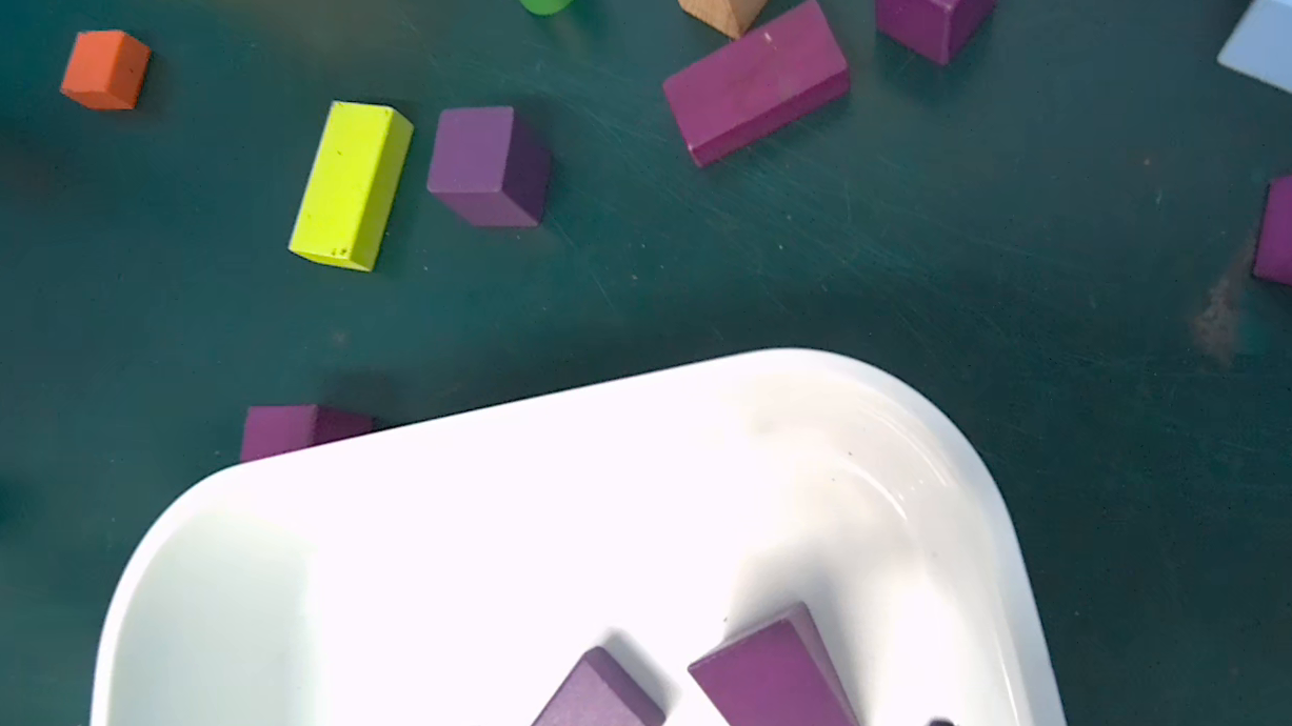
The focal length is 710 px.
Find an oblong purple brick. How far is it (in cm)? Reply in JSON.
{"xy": [776, 73], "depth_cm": 24.0}
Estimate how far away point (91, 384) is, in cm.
30.7
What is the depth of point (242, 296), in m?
0.296
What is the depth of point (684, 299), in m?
0.247
